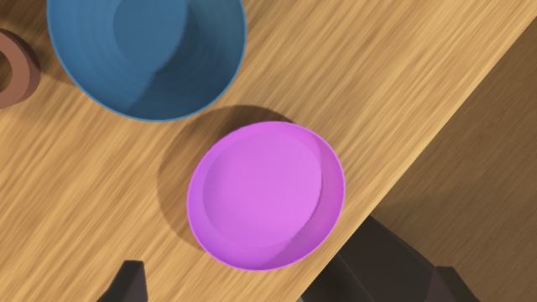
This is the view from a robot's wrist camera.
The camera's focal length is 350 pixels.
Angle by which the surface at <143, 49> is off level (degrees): 0
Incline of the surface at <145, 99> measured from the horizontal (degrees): 46
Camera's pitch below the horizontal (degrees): 68
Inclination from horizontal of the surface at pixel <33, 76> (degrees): 89
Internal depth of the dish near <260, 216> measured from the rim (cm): 2
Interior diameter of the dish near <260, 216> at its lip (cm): 13
